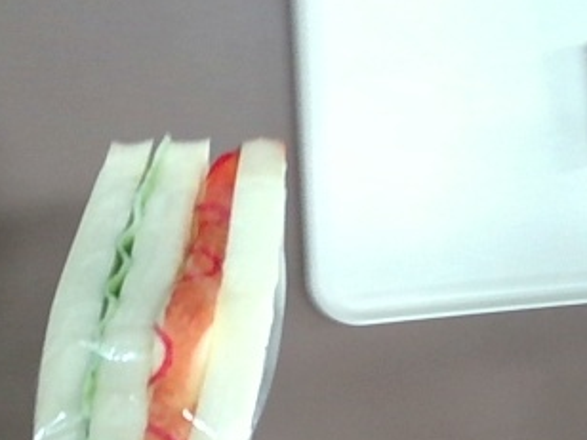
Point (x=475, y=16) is 0.0 centimeters above the table.
